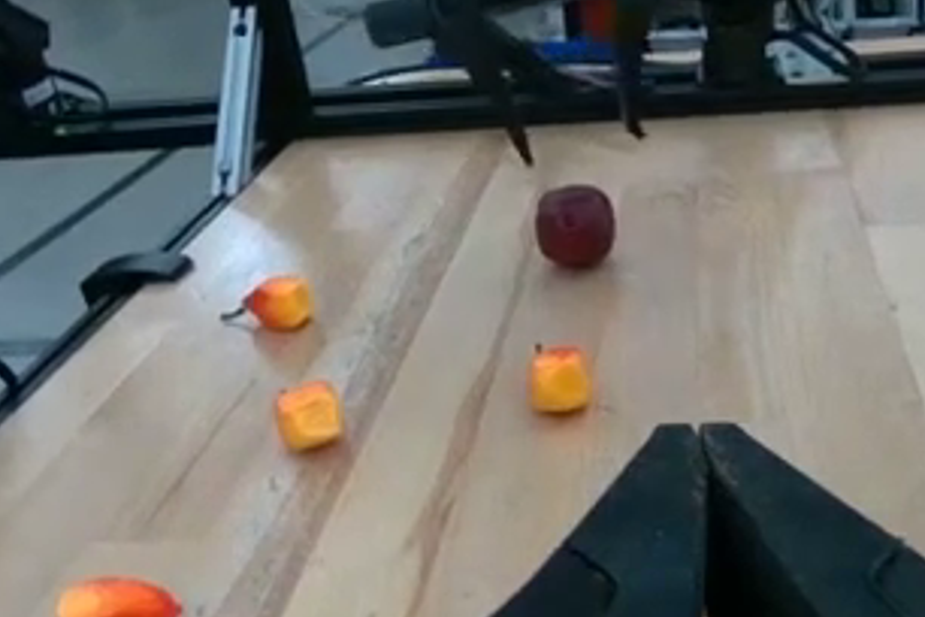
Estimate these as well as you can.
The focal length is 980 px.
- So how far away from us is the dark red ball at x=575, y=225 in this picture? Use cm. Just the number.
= 52.0
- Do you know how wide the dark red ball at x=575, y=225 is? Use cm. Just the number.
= 4.2
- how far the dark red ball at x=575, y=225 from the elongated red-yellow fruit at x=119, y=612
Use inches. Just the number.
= 11.3
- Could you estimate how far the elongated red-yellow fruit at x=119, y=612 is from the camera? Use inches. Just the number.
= 12.3
